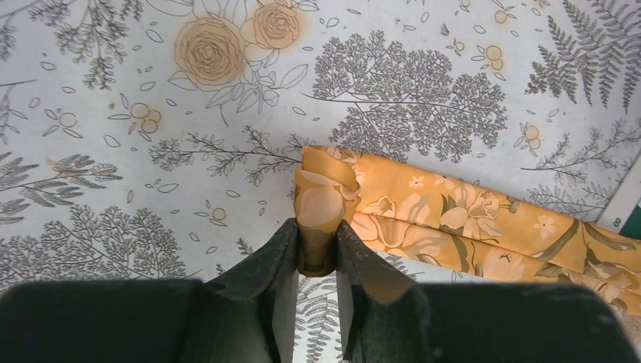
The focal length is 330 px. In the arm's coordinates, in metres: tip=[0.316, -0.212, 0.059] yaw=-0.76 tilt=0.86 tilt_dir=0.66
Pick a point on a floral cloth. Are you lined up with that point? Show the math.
Floral cloth: pixel (428, 218)
Where the gripper would land if lowered straight down: (317, 225)
Offset right in the image ≈ 0.075 m
Offset up in the image ≈ -0.003 m
Image right, in the arm's axes = (cos(yaw), sin(yaw)) = (cos(-0.76), sin(-0.76)) = (0.725, -0.689)
Image up, in the arm's axes = (-sin(yaw), cos(yaw)) = (0.689, 0.725)
Move = offset right * image right + offset up * image up = 0.075 * (0.725, -0.689) + (-0.003) * (0.689, 0.725) = (0.052, -0.054) m
Goal = tip + move = (0.316, -0.212) + (0.052, -0.054) = (0.368, -0.266) m
Length of the move = sqrt(0.052^2 + (-0.054)^2) = 0.075 m
Lined up (within 0.02 m)? 0.075 >= 0.02, so no
